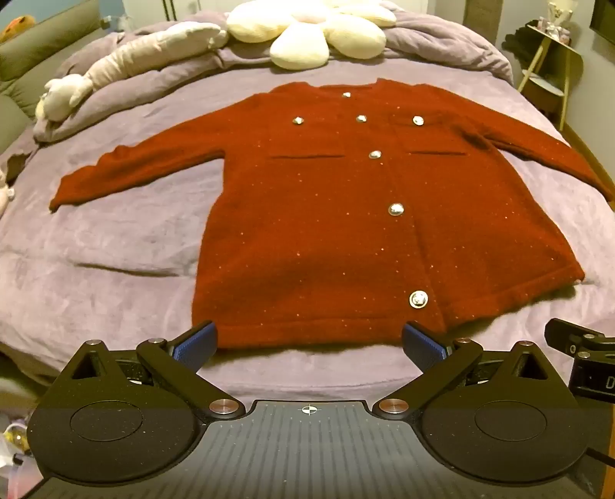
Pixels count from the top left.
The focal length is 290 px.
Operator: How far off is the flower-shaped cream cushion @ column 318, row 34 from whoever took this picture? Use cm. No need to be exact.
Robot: 66 centimetres.
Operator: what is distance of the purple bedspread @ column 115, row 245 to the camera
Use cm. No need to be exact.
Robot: 35 centimetres.
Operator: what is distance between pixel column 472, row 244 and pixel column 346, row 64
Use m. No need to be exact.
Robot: 0.66 metres.
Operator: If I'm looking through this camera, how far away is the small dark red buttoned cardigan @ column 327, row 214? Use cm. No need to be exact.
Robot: 33 centimetres.
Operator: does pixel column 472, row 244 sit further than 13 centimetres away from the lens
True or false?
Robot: True.
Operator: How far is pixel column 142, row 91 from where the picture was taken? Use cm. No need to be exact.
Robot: 64 centimetres.
